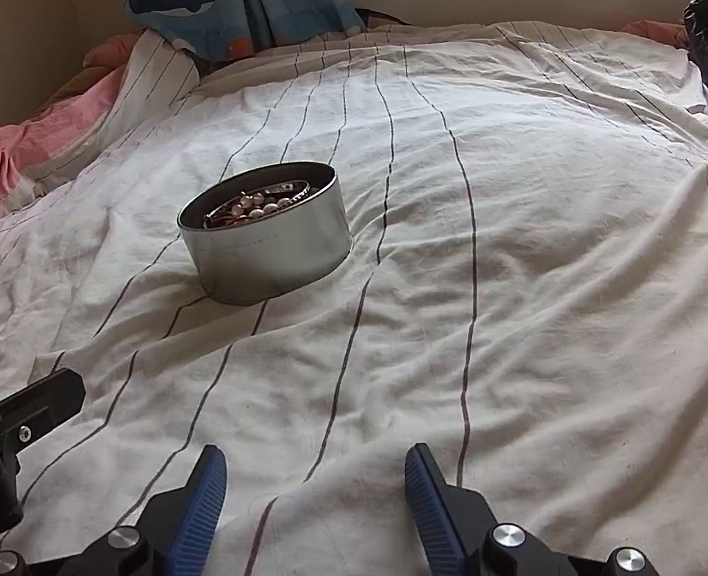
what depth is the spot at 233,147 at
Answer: 45.4 cm
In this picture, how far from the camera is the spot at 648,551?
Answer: 8.4 cm
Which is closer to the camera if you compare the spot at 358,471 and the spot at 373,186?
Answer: the spot at 358,471
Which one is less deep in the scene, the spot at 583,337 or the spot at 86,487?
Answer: the spot at 86,487
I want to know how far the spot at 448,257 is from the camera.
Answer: 22.0 cm
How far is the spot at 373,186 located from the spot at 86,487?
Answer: 25.9 cm
